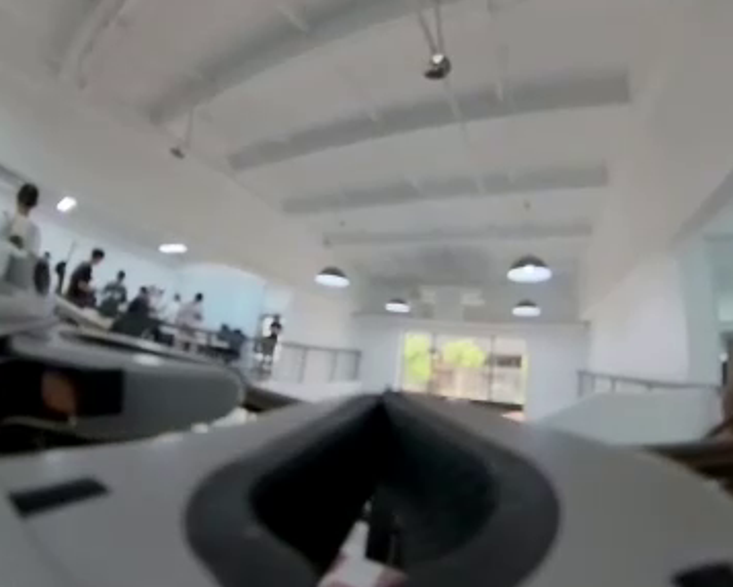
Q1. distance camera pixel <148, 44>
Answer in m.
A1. 2.41

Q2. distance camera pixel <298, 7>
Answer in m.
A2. 2.07

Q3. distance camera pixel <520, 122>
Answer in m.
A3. 3.14

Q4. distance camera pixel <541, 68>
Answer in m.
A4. 2.38

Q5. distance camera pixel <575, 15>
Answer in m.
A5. 1.68

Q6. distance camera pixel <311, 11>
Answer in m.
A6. 2.12

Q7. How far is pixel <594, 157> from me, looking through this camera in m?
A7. 3.41

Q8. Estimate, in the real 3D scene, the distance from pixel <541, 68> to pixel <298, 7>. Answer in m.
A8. 2.49

